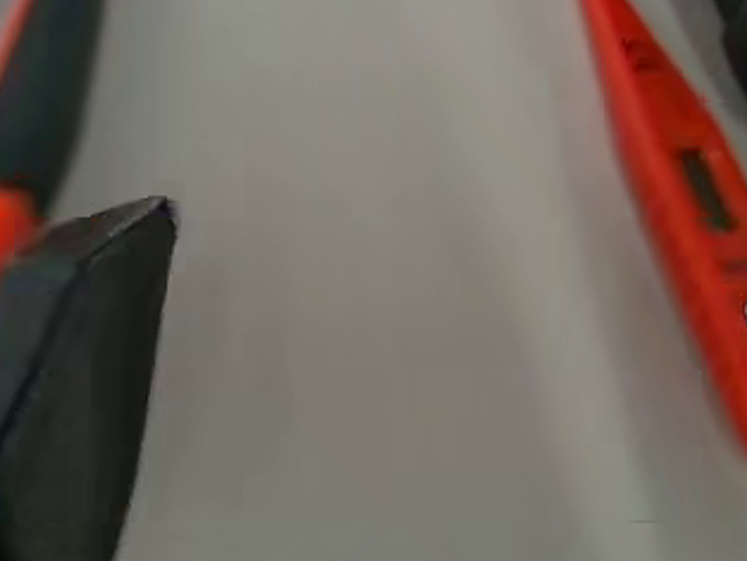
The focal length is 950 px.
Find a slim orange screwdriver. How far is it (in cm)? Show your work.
Position in the image: (700, 213)
Endpoints: (637, 201), (738, 165)
Size in pixels = √((738 - 637)² + (201 - 165)²) = 107 px
Real size ≈ 1.9 cm
Distance from the camera = focal length · real size / size in pixels = 950 · 1.9 / 107 = 16.9 cm
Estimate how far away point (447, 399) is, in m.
0.14
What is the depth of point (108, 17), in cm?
18.6
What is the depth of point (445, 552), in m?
0.13
